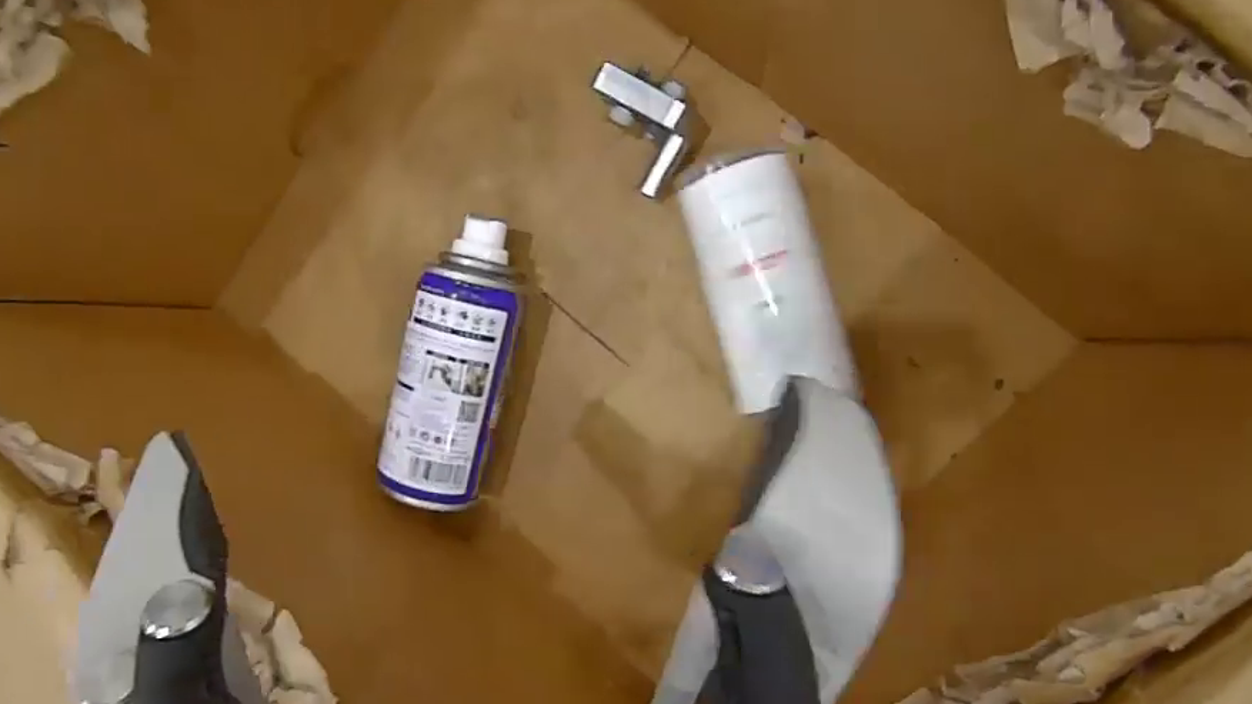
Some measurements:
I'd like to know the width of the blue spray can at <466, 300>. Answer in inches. 1.7in or so.
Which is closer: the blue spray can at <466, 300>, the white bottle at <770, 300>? The white bottle, by the look of it.
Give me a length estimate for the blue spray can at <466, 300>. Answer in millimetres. Around 117mm, longest side.
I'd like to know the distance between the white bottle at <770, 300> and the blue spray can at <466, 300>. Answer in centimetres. My estimate is 11.1cm.
